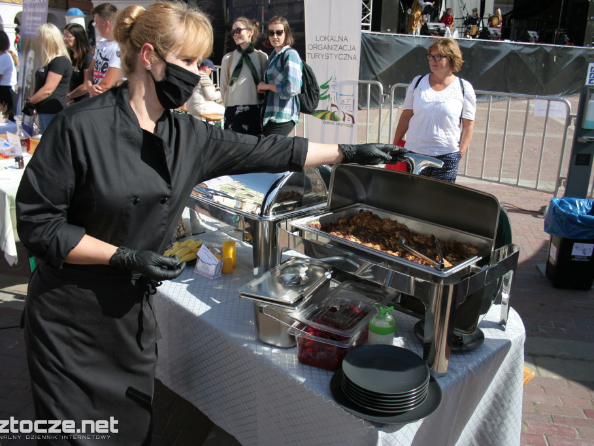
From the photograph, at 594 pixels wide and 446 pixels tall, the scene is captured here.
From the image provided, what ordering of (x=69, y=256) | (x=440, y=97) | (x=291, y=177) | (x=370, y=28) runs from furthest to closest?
1. (x=370, y=28)
2. (x=440, y=97)
3. (x=291, y=177)
4. (x=69, y=256)

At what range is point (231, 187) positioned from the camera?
2.62 metres

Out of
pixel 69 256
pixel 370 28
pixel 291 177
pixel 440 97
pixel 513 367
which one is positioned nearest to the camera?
pixel 69 256

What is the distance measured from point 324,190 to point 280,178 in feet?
0.92

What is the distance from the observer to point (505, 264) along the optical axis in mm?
1762

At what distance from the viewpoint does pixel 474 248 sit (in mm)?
1840

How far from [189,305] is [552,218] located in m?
3.19

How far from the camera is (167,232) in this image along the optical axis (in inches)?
65.2

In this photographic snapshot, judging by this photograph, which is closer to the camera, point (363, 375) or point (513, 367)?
point (363, 375)

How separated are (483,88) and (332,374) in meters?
14.0

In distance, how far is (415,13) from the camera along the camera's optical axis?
543 inches

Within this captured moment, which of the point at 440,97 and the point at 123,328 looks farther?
the point at 440,97

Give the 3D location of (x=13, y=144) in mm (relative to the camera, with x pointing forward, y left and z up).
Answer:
(4003, 2425, 673)

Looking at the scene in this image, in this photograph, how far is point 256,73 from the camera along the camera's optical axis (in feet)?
16.8

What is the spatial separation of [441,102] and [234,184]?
2190mm

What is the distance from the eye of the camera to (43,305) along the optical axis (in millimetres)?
1570

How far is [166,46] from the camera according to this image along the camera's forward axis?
4.87ft

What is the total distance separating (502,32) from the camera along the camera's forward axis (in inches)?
843

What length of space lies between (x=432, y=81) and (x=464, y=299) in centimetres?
291

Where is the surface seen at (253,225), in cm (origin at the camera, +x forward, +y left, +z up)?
(222, 20, -1)

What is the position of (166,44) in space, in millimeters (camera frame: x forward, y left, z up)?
(1483, 415, 565)

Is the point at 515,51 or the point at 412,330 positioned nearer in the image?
the point at 412,330

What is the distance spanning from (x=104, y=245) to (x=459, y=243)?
1.34m
